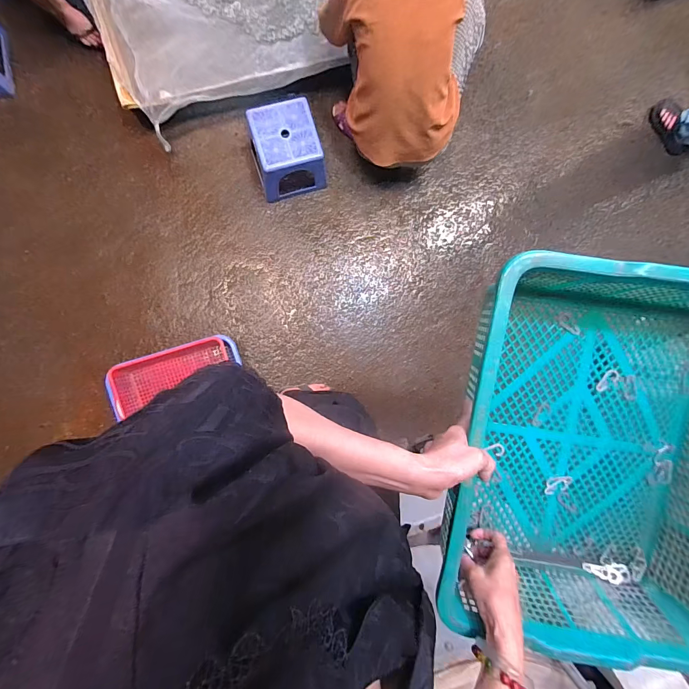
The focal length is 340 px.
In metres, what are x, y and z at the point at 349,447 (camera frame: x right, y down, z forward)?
(0.005, 0.105, 0.345)

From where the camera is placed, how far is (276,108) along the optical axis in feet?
3.75

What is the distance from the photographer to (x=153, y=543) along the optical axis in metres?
0.10

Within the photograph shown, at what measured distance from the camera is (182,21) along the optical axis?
3.872 ft

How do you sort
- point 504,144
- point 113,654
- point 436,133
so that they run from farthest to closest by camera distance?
point 504,144 → point 436,133 → point 113,654

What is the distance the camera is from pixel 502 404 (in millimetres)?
507

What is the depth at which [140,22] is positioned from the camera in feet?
3.78

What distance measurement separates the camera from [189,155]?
131.9 centimetres

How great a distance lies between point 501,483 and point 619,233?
5.131ft

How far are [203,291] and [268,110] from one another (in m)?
0.68

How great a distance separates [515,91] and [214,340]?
64.59 inches

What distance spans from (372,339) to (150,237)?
0.95 metres

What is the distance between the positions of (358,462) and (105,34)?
166.8cm

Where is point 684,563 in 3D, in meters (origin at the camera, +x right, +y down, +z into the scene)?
(0.485, 0.312, 0.482)

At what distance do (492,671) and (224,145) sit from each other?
1.61m

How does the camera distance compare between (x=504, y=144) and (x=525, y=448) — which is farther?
(x=504, y=144)

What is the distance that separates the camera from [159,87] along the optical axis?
1.16 m

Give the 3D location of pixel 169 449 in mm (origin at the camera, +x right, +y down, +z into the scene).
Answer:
(-73, 44, 141)

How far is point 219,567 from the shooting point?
0.11m

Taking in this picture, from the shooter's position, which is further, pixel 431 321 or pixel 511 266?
pixel 431 321

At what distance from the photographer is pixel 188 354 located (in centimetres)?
127.3

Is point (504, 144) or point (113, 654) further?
point (504, 144)

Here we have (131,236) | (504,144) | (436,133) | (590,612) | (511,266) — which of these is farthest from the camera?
(504,144)
